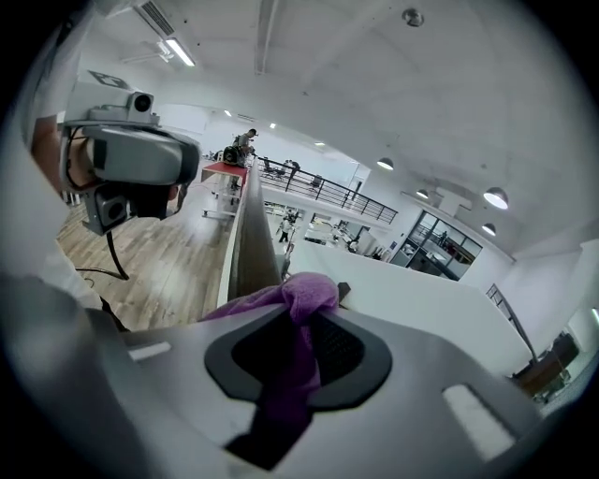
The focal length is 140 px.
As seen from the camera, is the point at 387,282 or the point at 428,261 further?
the point at 428,261

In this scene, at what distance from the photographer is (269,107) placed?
3113 mm

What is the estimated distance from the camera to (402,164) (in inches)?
189.36

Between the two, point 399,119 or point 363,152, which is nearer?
point 399,119

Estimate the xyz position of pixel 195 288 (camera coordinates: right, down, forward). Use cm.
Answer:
(-94.4, 45.7, 100.5)

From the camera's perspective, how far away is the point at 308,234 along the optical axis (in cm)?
639.0

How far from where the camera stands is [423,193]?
14.469 feet

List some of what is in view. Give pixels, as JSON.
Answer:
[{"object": "cloth", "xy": [305, 292]}, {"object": "handrail", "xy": [252, 239]}]

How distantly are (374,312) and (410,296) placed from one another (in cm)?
47.7

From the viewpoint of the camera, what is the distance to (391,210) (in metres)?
6.65

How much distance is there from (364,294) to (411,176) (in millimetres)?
6822

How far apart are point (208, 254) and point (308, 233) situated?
5150mm

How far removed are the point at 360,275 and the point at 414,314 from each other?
2.678 ft

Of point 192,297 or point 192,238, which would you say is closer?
point 192,297

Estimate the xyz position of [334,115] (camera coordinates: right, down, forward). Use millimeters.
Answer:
(936, -3637, 3409)

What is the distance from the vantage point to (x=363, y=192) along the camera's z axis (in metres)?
5.87

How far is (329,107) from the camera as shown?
10.443 feet

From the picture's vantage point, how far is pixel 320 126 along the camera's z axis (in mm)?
3740
